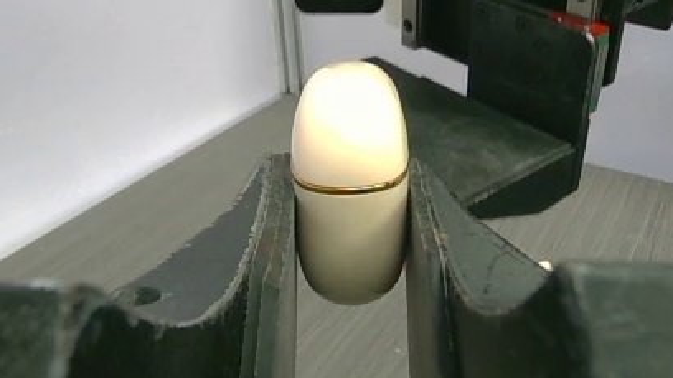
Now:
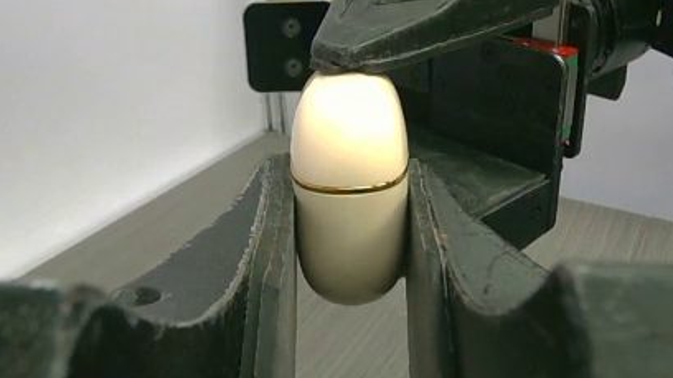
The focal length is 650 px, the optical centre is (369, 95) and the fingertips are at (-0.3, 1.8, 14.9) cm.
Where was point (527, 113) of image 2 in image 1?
[556, 84]
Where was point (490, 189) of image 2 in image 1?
[517, 156]
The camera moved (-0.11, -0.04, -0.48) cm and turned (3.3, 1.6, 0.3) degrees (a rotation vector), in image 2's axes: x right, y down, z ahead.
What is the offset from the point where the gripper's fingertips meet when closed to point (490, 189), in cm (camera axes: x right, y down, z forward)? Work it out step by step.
In image 1: (517, 156)
Lens distortion: small
With the camera's turn undone = (517, 156) rotated by (-3.3, -1.6, -0.3) degrees = (499, 193)
Shift in x = 499 - 490 = 9 px, too small to triangulate
Estimated depth ≈ 18.5 cm
Right of the camera = (x - centre x) · depth / focal length = (490 - 369) · 18.5 / 650 = 3.4 cm
Down from the camera = (y - centre y) · depth / focal length = (189 - 95) · 18.5 / 650 = 2.7 cm
From the fingertips = (right, down, depth) - fingertips = (3.4, 2.7, 18.5) - (-0.3, 1.8, 14.9) = (3.7, 0.9, 3.6) cm
Would the fingertips close on that exact spot? no
